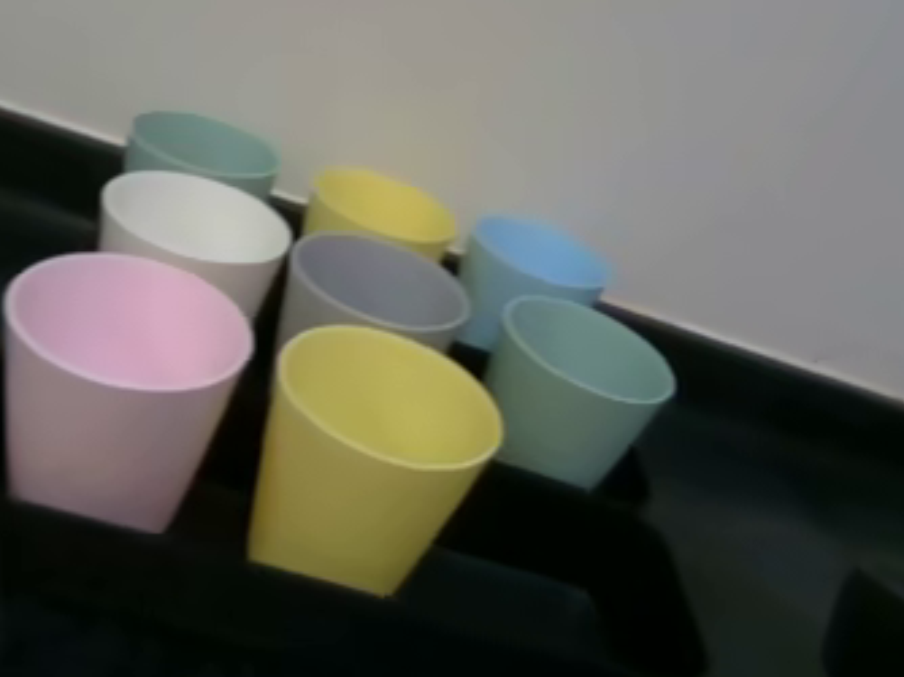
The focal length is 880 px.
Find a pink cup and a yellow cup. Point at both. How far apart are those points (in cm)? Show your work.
Pink cup: at (128, 337), depth ≈ 30.6 cm
Yellow cup: at (388, 426), depth ≈ 31.7 cm
Gap across the image ≈ 9.6 cm
Depth gap = 31.7 - 30.6 = 1.1 cm
Total distance = √(gap across the image² + depth gap²) = √(9.6² + 1.1²) = 9.7 cm
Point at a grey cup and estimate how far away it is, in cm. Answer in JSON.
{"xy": [364, 282], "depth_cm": 38.3}
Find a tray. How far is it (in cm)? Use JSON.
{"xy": [575, 586], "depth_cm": 36.3}
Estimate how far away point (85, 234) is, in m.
0.486
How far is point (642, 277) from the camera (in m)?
0.503
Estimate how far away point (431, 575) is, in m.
0.344
